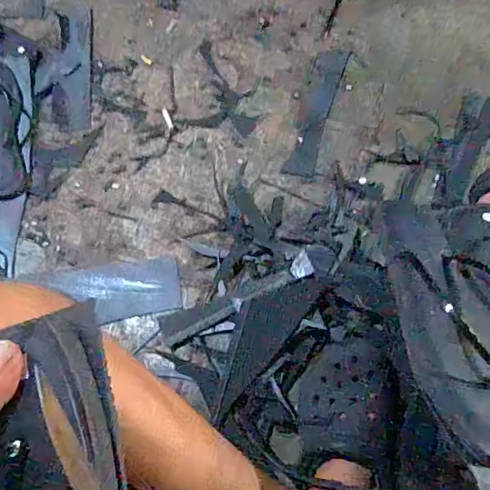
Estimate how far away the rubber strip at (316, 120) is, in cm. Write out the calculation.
Edge pixels: (335, 49), (295, 176)
Actual size ≈ 21.6 cm
Size in pixels = √((335 − 295)² + (176 − 49)²) = 133 px
Focal length ≈ 460 px
Depth = focal length × actual size ÷ size in pixels = 460 × 21.6 ÷ 133 = 74.7 cm
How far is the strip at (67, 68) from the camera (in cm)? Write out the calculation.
Edge pixels: (75, 4), (73, 131)
Actual size ≈ 23.0 cm
Size in pixels = √((75 − 73)² + (131 − 4)²) = 127 px
Depth = focal length × actual size ÷ size in pixels = 460 × 23.0 ÷ 127 = 83.3 cm
